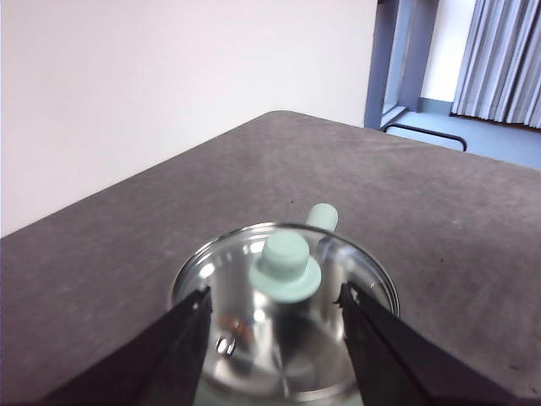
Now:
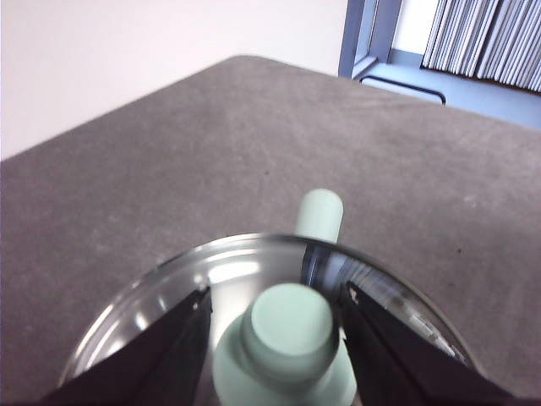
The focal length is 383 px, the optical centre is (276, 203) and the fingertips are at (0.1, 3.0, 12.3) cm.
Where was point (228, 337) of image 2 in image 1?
[257, 260]
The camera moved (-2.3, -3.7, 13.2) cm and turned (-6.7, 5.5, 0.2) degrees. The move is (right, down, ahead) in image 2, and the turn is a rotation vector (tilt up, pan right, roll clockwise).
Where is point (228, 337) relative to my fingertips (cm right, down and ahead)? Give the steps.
Same point in image 1: (257, 260)
Lens distortion: small
With the camera's turn undone = (257, 260) rotated by (6.7, -5.5, -0.2) degrees = (220, 215)
Disparity in y = 215 - 337 = -122 px
Pixels from centre = 215 - 203 = 12 px
Depth = (focal length * move down - pixels from centre * move ahead) / disparity = (383 * (-3.7) - 12 * 13.2) / (-122) = (-1417.1 - 158.4) / (-122) = -1575.5 / (-122) = 12.9 cm
Right of the camera = (x - centre x) * depth / focal length = (228 - 276) * 12.9 / 383 = -1.6 cm
Down from the camera = (y - centre y) * depth / focal length = (337 - 203) * 12.9 / 383 = 4.5 cm
From the fingertips = (right, down, depth) - fingertips = (-1.6, 4.5, 12.9) - (0.1, 3.0, 12.3) = (-1.7, 1.5, 0.6) cm
Between the fingers? maybe
